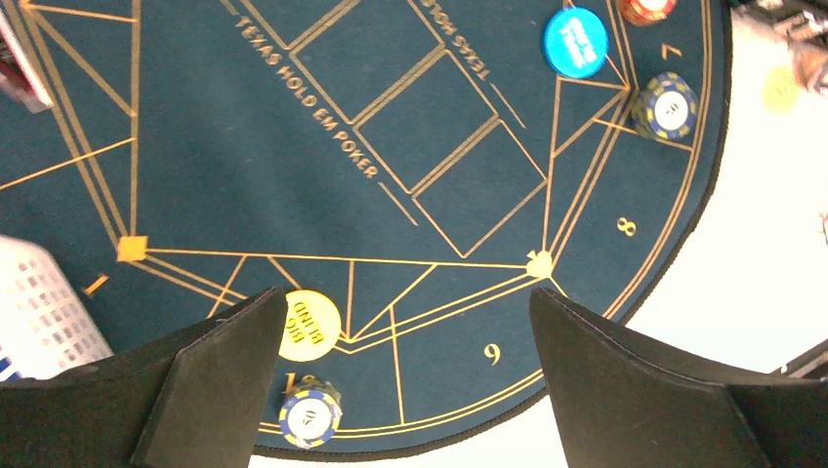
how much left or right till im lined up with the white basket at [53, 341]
Left 17.9 centimeters
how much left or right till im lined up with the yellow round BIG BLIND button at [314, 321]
Left 6.9 centimeters
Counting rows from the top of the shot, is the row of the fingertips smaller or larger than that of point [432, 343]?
Smaller
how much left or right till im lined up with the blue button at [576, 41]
Right 12.1 centimeters
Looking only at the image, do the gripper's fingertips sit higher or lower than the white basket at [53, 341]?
Higher
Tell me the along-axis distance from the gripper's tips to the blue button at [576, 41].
22.9 centimeters
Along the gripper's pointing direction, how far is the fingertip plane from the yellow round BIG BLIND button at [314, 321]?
6.3 centimeters
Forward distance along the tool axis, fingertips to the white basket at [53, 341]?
1.2 centimeters
